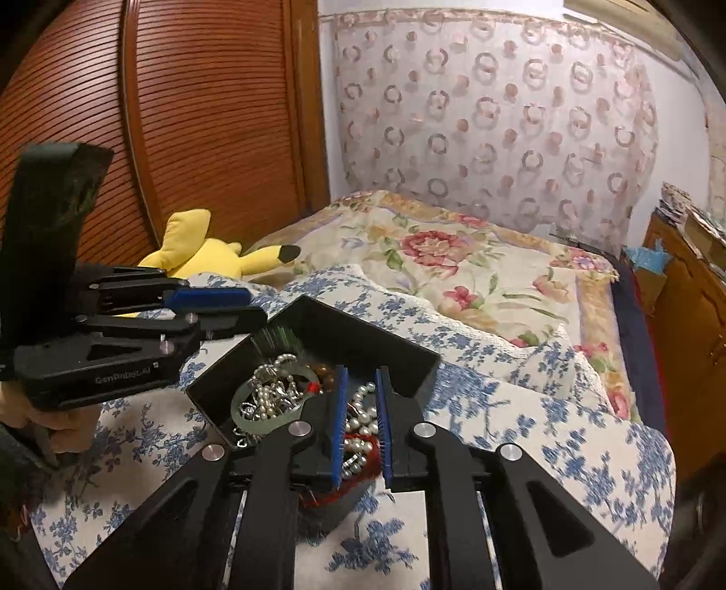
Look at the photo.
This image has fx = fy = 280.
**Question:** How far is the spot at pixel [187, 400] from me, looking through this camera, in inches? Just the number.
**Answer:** 8.5

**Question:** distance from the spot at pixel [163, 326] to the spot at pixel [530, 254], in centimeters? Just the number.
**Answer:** 113.6

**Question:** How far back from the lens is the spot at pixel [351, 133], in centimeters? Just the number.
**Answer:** 184.2

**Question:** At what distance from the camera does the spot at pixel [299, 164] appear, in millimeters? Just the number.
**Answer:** 1147

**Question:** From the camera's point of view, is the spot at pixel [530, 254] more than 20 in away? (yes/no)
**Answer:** Yes.

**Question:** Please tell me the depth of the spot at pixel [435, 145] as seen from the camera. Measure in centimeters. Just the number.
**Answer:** 162.3

